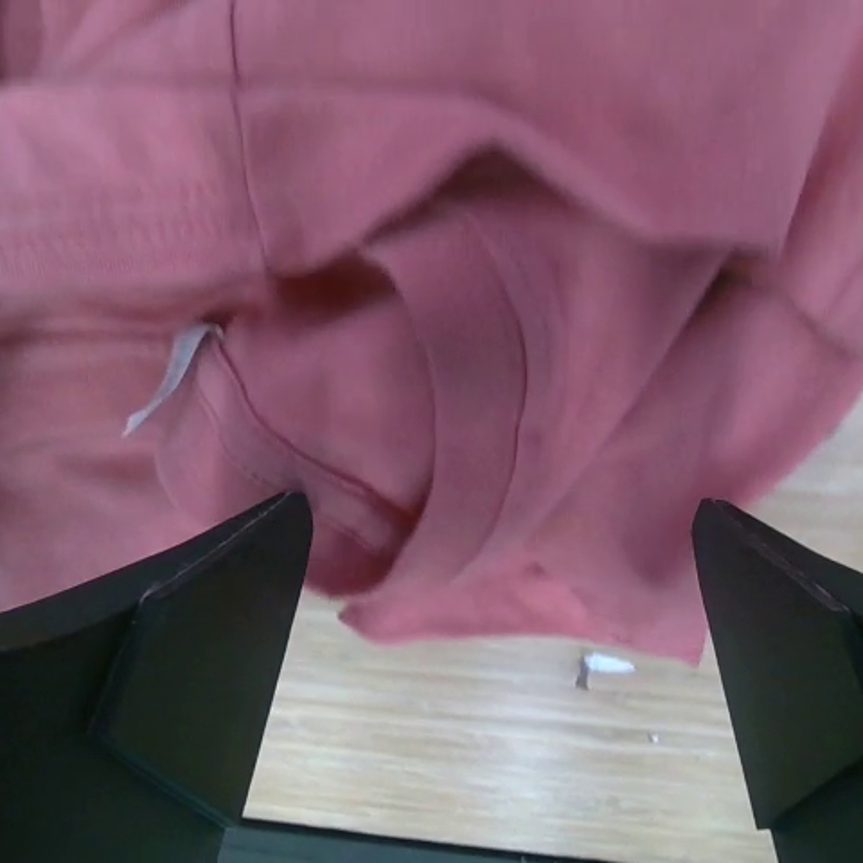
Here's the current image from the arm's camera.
Where does the pink cloth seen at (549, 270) sit, left or right, with respect to the gripper? -> Right.
Would the hand remain short of the pink cloth following a 2 cm forward move along its axis? -> Yes.
